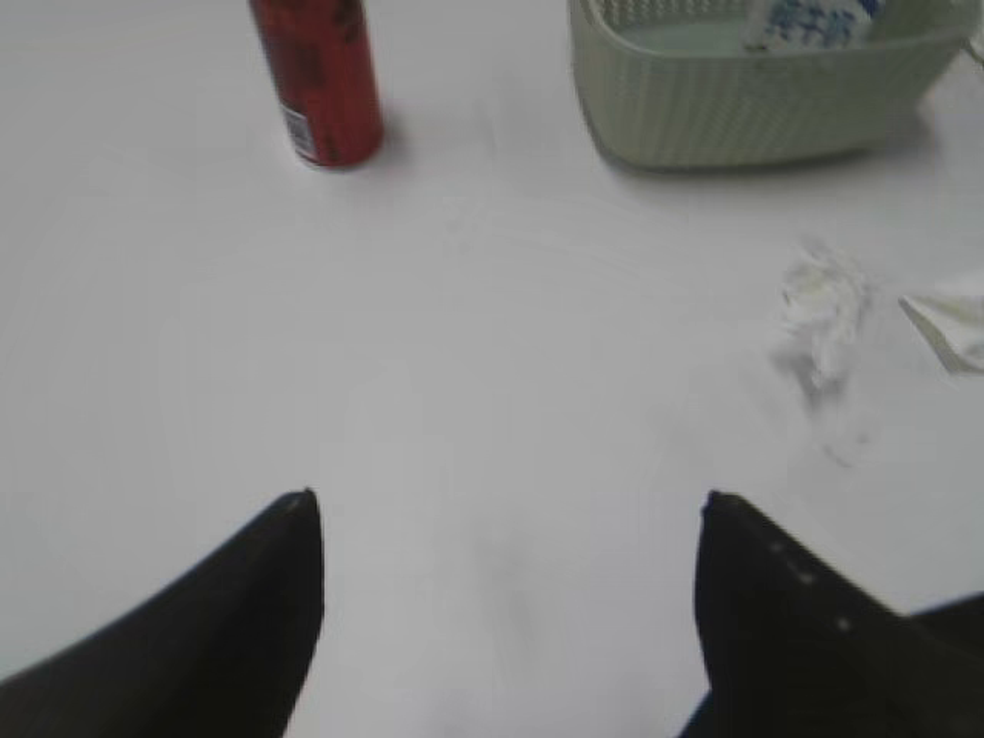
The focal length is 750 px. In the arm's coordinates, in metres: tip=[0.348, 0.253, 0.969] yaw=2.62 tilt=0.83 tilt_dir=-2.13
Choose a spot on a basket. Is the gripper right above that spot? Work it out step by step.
Basket: at (723, 99)
Going straight down, the gripper lands at: (482, 669)
Offset right in the image: about 0.123 m
Offset up in the image: about 0.278 m
Image right, in the arm's axes = (cos(yaw), sin(yaw)) = (cos(2.62), sin(2.62)) = (-0.867, 0.498)
Image up, in the arm's axes = (-sin(yaw), cos(yaw)) = (-0.498, -0.867)
Move = offset right * image right + offset up * image up = 0.123 * (-0.867, 0.498) + 0.278 * (-0.498, -0.867) = (-0.245, -0.180) m
Goal = tip + move = (0.348, 0.253) + (-0.245, -0.180) = (0.103, 0.073) m
Distance to move = sqrt((-0.245)^2 + (-0.180)^2) = 0.304 m
Lined up (within 0.02 m)? 0.304 >= 0.02, so no
